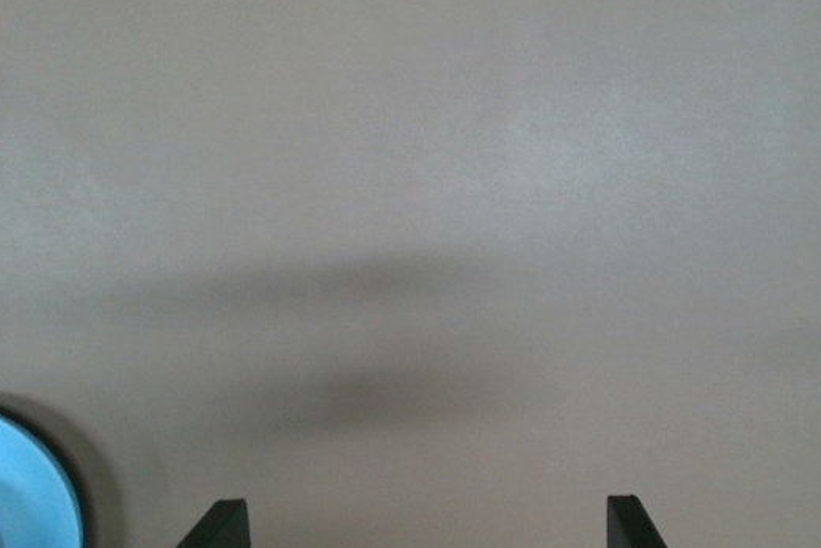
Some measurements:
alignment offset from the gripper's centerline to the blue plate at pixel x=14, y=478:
Left: 32.4 centimeters, down: 11.7 centimeters.
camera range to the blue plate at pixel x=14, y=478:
44.7 centimeters.
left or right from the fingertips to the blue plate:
Left.
